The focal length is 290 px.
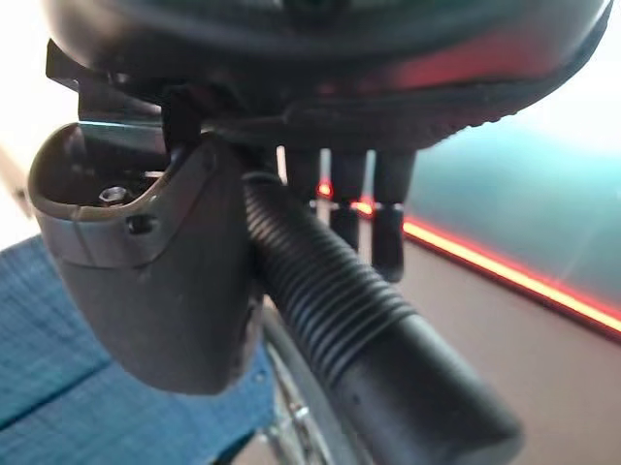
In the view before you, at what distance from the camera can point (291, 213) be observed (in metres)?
0.084

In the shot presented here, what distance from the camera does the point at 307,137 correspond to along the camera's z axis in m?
0.074

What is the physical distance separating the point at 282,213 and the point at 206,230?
0.086 ft

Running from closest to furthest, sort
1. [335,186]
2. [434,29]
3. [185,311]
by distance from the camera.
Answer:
[434,29] → [185,311] → [335,186]

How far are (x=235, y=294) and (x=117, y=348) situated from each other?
0.102ft

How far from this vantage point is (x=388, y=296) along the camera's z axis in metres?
0.066

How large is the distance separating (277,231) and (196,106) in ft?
0.113

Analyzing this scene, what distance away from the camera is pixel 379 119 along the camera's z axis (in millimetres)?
64

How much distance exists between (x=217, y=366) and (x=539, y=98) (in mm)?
98

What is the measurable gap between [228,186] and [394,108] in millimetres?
39

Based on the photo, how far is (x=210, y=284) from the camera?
67 millimetres

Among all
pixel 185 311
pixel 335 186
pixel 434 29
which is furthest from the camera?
pixel 335 186

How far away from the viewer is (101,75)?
2.14 inches

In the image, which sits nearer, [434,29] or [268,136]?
[434,29]

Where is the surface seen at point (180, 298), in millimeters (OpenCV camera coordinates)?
(-28, 12, 64)

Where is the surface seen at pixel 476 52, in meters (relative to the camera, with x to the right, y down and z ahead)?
(0.029, -0.033, 0.051)

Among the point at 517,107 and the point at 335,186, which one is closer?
the point at 517,107

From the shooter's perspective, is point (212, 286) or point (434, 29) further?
point (212, 286)

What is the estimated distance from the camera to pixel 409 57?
0.049 metres

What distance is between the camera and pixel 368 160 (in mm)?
112

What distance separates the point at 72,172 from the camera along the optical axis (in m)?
0.061

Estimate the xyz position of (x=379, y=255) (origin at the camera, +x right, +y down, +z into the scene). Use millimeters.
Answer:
(28, 5, 120)
